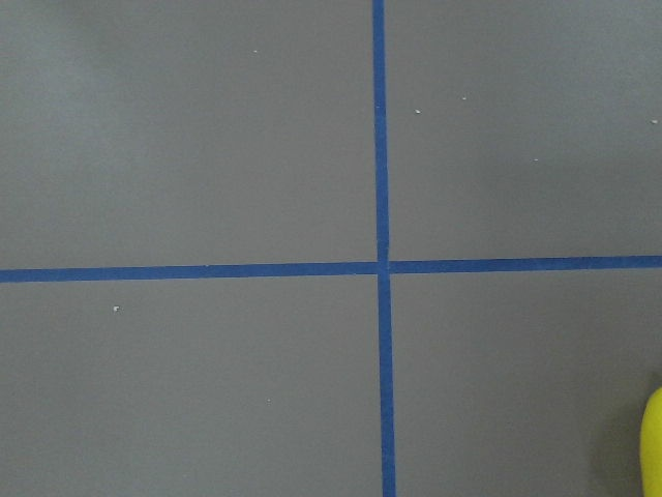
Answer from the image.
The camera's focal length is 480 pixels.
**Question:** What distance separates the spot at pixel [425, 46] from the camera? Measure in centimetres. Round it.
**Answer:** 40 cm

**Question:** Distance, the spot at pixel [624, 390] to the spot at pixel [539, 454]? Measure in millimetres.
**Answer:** 79 mm

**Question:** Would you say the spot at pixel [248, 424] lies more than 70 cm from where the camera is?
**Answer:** no

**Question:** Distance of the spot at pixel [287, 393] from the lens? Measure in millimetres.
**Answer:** 362 mm

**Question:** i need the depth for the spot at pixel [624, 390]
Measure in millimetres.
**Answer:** 357 mm

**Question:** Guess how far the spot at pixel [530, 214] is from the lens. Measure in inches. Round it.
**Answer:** 15 in

